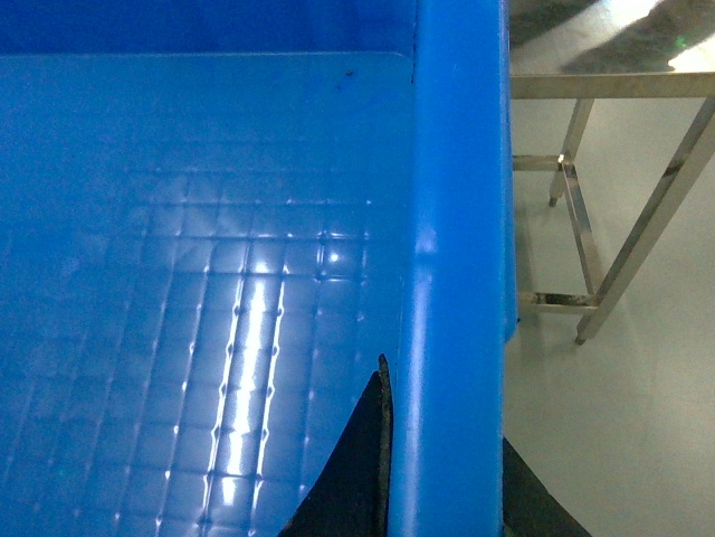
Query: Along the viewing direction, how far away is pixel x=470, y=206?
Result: about 7.1cm
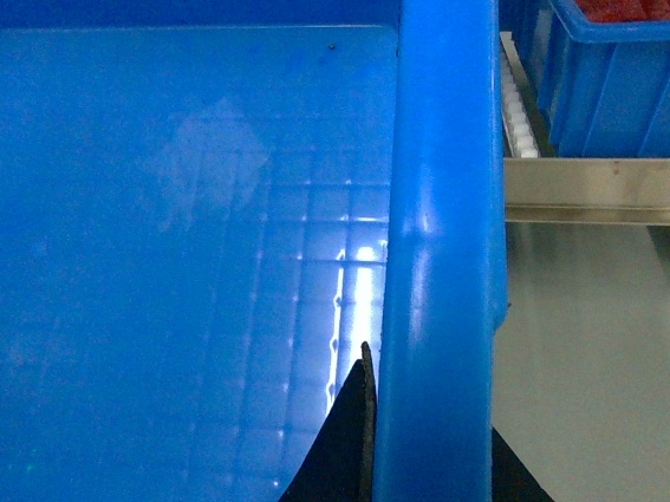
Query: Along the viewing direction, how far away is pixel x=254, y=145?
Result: about 26.5cm
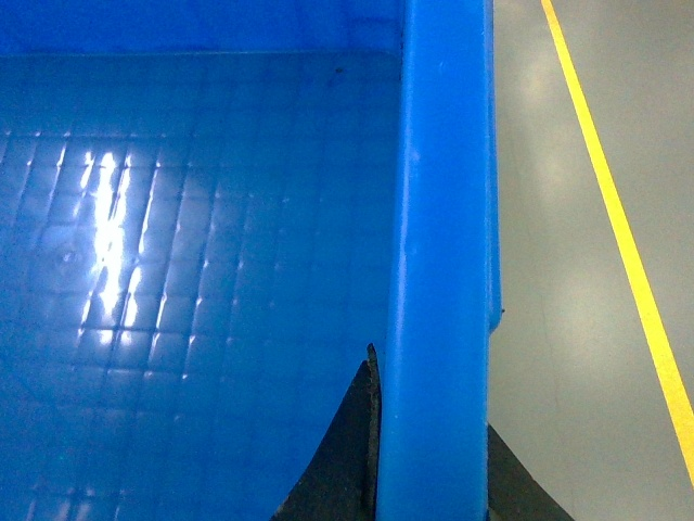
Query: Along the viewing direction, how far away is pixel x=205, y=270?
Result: about 24.1cm
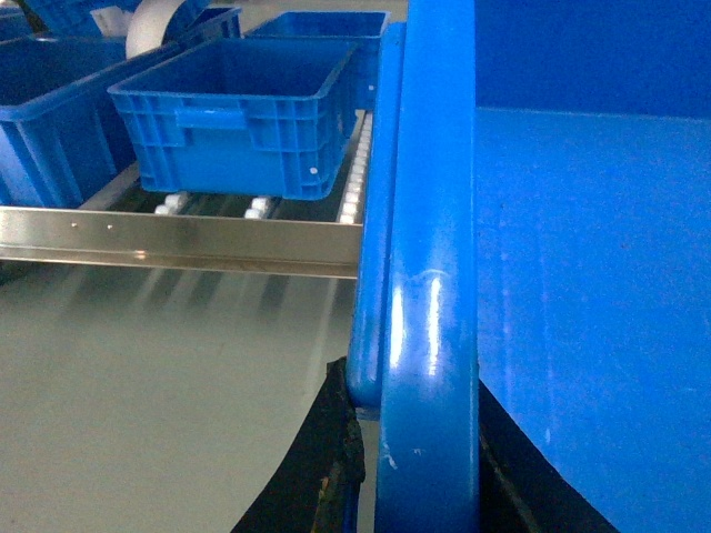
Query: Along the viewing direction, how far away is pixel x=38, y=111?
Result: about 57.8cm
